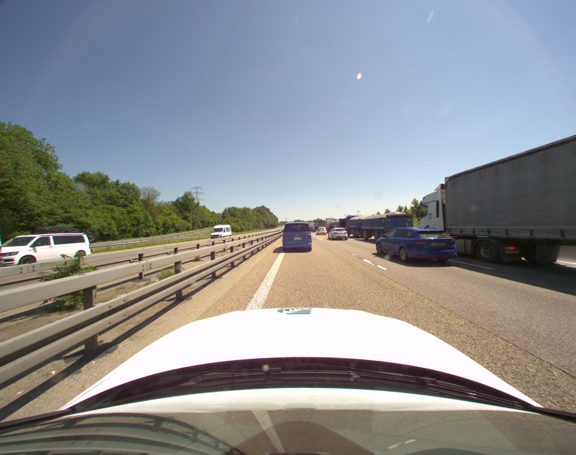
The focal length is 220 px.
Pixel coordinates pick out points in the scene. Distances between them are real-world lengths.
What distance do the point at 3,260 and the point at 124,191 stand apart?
54659 millimetres

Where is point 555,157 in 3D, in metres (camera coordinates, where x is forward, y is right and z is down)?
(6.36, 7.78, -2.00)

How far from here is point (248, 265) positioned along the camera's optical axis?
349 inches

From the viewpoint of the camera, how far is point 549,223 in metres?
6.54

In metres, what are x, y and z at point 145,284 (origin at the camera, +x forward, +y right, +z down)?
(5.86, -4.00, 1.57)

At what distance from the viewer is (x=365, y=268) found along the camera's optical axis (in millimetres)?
7795

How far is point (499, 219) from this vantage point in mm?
8158

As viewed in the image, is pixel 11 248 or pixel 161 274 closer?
pixel 161 274

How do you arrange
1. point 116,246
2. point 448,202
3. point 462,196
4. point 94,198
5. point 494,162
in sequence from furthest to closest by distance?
point 94,198, point 116,246, point 448,202, point 462,196, point 494,162

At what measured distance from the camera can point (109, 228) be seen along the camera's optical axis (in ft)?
140

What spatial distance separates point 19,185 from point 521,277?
43165 mm

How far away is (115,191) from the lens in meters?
51.1

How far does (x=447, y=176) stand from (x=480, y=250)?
3955 millimetres

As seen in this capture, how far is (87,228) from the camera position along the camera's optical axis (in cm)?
3698

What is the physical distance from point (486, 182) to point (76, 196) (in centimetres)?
4976

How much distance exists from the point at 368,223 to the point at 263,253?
14.8m

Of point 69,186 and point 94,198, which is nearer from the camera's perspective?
point 69,186

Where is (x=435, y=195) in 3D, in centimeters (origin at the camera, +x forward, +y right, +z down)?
(1207, 806, -170)

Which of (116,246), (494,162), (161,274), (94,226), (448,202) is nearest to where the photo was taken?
(161,274)

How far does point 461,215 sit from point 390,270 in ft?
18.3

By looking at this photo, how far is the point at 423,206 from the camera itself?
13.2m

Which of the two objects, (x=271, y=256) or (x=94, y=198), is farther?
(x=94, y=198)

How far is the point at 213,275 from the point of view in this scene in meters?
6.73
